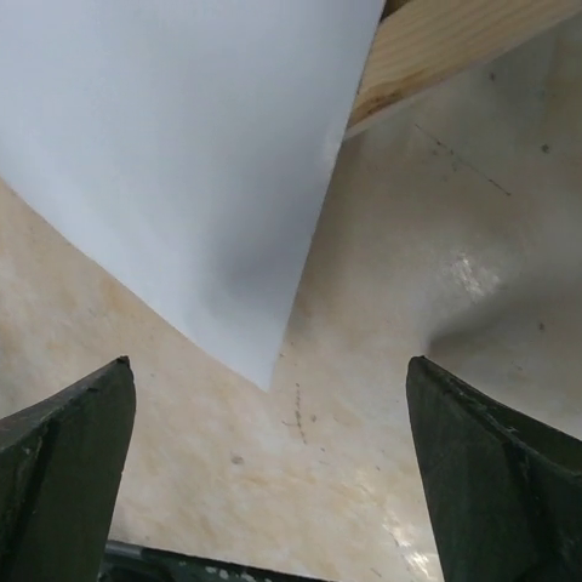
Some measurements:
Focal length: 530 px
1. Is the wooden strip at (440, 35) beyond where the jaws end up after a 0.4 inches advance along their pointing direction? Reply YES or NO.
YES
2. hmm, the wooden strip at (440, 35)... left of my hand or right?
right
